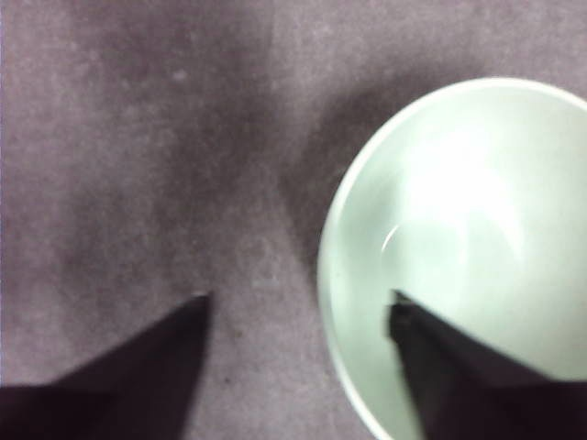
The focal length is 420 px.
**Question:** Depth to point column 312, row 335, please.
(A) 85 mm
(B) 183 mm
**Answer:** B

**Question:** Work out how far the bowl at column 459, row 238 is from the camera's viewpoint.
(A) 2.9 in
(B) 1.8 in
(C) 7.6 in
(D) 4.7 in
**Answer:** C

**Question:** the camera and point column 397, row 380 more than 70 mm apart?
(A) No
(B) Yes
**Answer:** B

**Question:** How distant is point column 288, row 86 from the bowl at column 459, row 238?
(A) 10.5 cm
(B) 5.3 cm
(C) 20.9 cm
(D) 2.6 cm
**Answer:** A

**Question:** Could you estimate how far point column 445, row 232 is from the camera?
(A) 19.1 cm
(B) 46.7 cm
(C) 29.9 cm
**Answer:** A

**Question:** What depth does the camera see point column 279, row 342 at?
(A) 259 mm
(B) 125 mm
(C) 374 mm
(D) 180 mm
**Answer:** D

